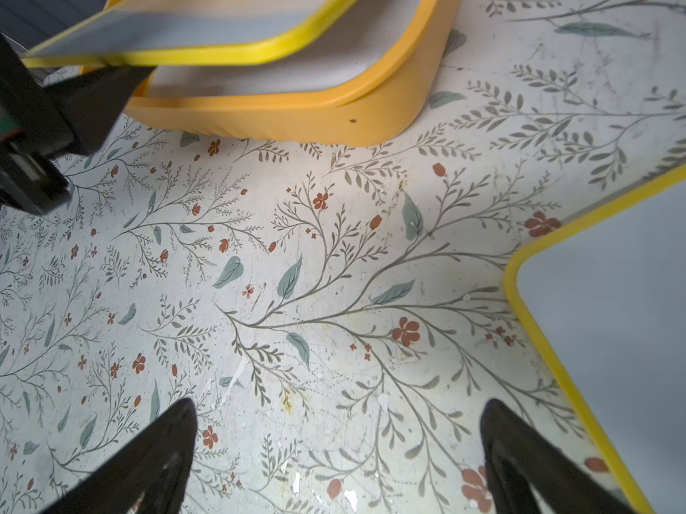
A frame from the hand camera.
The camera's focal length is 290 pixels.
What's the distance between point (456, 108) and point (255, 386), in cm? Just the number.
22.4
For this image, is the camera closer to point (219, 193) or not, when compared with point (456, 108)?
Nope
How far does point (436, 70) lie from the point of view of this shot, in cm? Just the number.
18.0
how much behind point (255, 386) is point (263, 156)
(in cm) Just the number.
4.6
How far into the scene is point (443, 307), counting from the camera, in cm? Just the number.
16.6
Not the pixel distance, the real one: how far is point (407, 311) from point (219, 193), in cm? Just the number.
19.7
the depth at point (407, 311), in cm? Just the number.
17.4
